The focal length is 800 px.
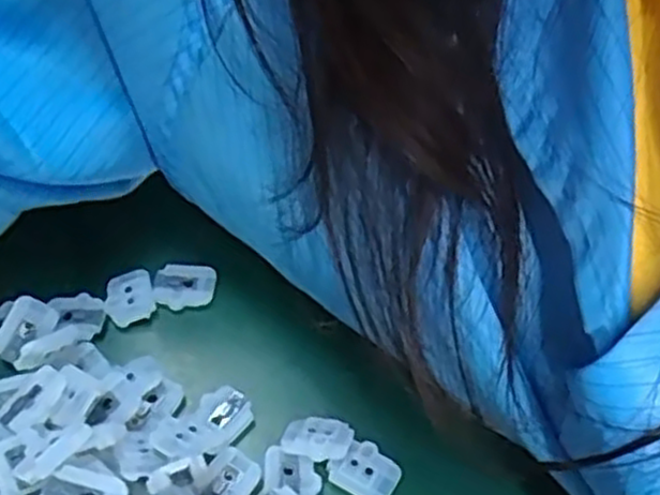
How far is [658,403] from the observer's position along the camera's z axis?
17.0cm

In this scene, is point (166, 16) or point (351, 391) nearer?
point (166, 16)

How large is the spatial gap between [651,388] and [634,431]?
10 mm

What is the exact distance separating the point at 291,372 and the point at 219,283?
46 mm

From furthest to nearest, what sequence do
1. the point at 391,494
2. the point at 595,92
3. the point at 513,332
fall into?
the point at 391,494, the point at 513,332, the point at 595,92

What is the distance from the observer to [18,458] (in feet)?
0.78

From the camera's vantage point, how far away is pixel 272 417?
0.874ft

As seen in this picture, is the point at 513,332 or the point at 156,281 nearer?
the point at 513,332

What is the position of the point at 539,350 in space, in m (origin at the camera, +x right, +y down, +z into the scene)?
(0.057, 0.028, 0.217)

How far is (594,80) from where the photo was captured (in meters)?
0.18

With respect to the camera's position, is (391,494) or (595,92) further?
(391,494)

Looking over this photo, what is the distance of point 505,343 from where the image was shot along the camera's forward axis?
0.21 meters

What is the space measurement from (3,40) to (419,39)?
14.8 cm

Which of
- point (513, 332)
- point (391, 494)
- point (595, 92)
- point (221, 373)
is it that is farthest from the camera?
point (221, 373)

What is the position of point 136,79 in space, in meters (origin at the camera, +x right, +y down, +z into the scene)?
(-0.059, -0.052, 0.248)

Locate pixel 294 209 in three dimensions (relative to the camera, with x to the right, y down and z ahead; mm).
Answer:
(-11, -11, 240)

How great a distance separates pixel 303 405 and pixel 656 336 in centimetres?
12.9

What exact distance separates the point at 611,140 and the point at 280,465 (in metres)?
0.14

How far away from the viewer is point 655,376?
0.17 m

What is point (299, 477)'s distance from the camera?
0.25m

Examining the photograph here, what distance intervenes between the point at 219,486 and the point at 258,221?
8.4 cm

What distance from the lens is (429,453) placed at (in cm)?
25.9

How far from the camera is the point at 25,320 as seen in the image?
0.909 ft
